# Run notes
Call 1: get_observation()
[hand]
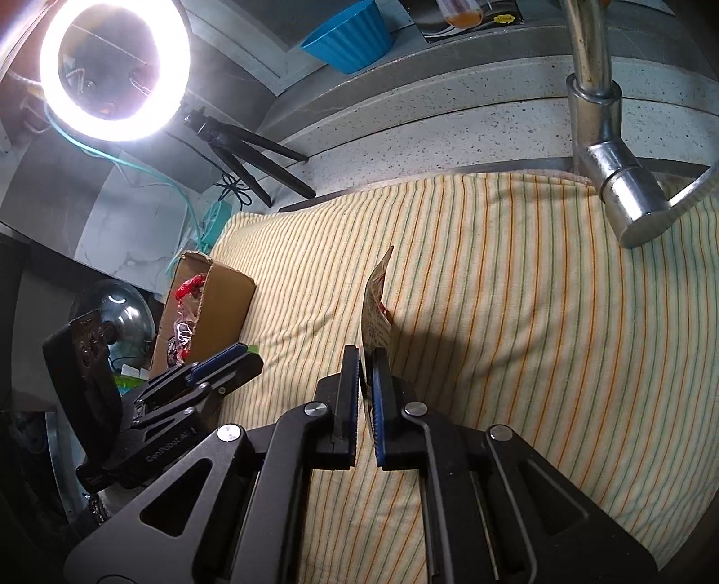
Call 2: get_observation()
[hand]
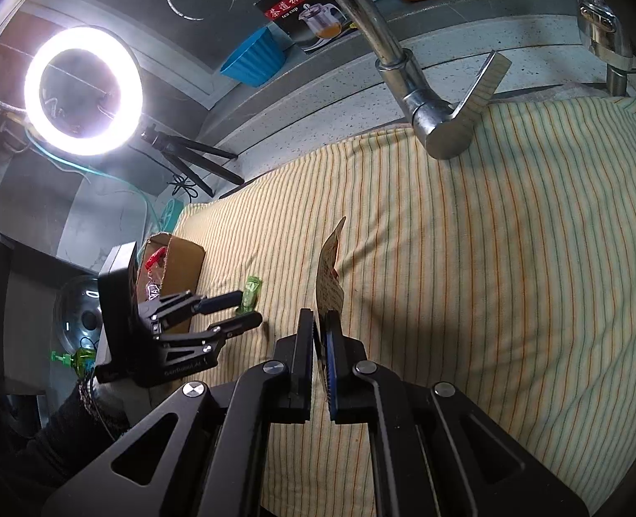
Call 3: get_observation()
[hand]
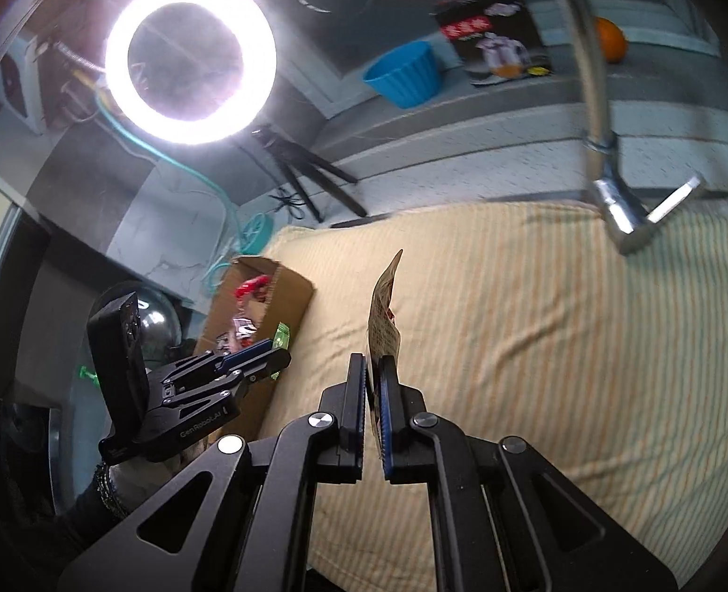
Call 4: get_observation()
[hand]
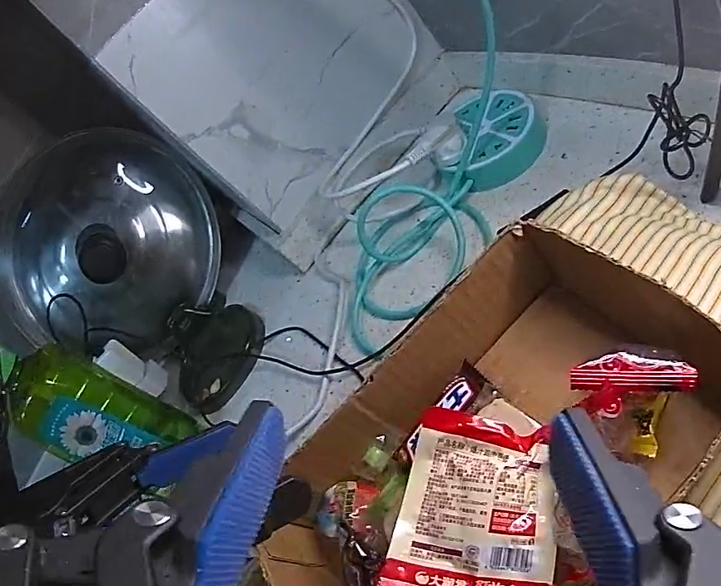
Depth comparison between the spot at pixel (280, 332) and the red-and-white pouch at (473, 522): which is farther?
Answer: The spot at pixel (280, 332)
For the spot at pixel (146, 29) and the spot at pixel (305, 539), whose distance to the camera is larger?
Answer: The spot at pixel (146, 29)
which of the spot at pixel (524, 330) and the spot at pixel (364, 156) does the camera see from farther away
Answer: The spot at pixel (364, 156)
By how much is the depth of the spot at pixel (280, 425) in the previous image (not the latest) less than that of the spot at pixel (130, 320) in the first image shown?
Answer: 268 mm
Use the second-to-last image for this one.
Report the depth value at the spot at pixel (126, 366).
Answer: ~129 mm
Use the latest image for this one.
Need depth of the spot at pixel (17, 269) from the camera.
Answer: ~535 mm
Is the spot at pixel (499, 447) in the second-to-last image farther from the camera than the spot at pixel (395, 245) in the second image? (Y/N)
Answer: N
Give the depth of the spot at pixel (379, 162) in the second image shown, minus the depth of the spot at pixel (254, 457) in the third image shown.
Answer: 157 mm
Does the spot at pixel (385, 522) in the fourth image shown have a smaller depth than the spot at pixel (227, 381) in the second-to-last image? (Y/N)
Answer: N
